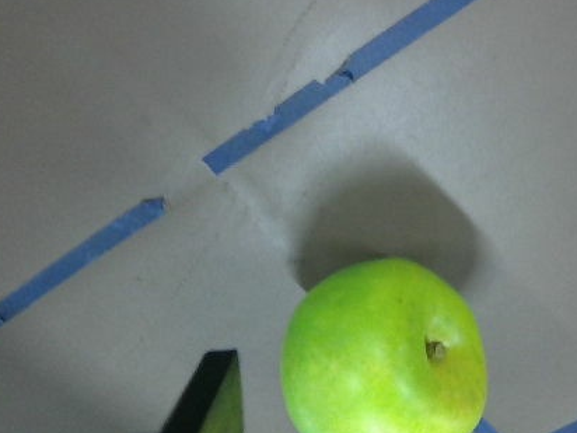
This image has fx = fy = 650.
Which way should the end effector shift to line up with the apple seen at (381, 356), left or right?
left
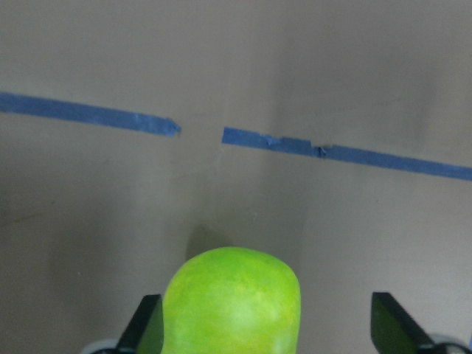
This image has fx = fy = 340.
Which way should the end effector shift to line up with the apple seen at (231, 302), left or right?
left
